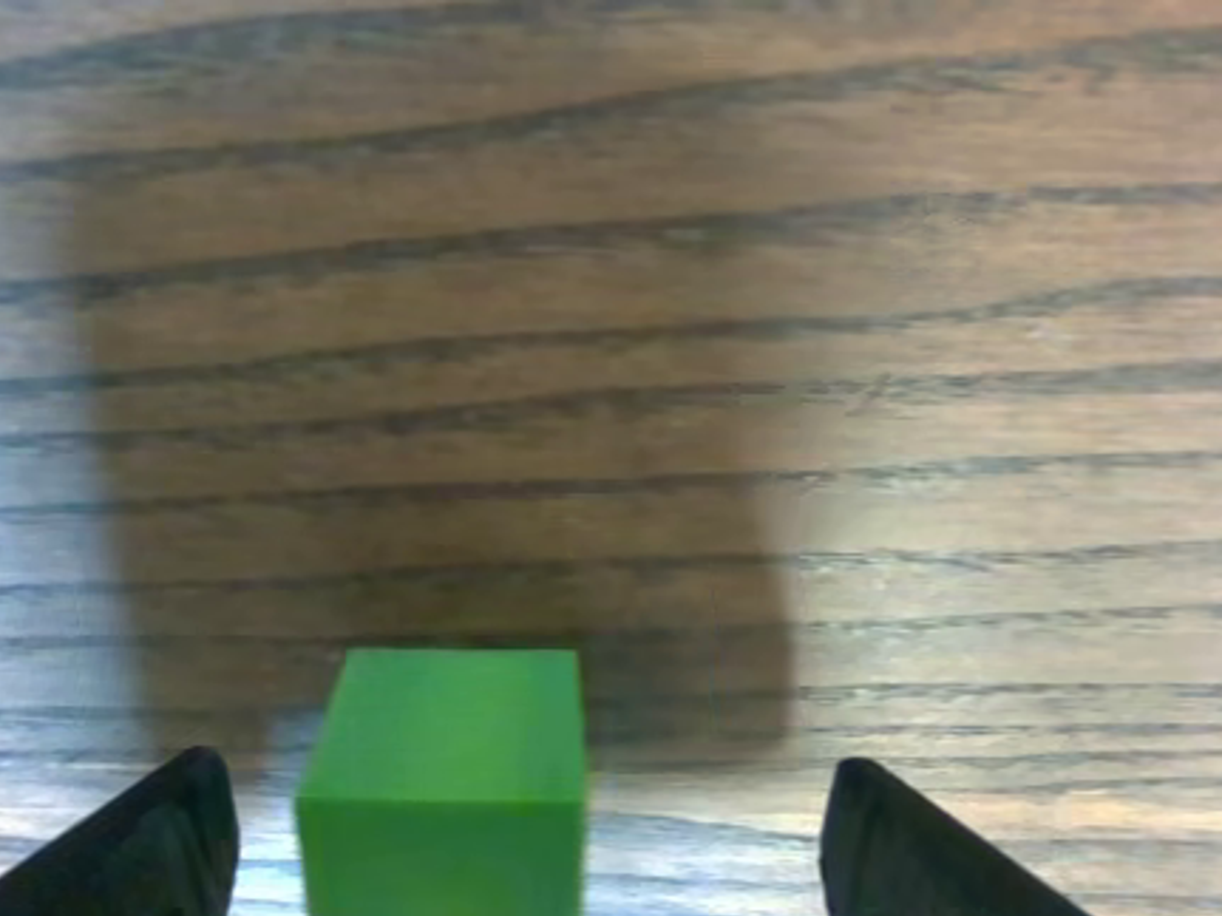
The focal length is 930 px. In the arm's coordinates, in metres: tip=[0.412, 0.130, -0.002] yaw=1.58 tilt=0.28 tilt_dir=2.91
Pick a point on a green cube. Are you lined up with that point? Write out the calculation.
Green cube: pixel (449, 826)
Going straight down, the gripper lands at: (532, 795)
Gap right in the image ≈ -0.007 m
Gap up in the image ≈ 0.007 m (measured parallel to the ground, though from here the point appears below the landing spot)
Image right, in the arm's axes = (cos(yaw), sin(yaw)) = (cos(1.58), sin(1.58)) = (-0.009, 1.000)
Image up, in the arm's axes = (-sin(yaw), cos(yaw)) = (-1.000, -0.009)
Move = gap right × image right + gap up × image up = -0.007 × (-0.009, 1.000) + 0.007 × (-1.000, -0.009) = (-0.007, -0.007) m
New position = tip + move = (0.412, 0.130) + (-0.007, -0.007) = (0.405, 0.123) m
Distance to move = √((-0.007)² + (-0.007)²) = 0.010 m
Lined up (within 0.02 m)? 0.010 < 0.02, so yes
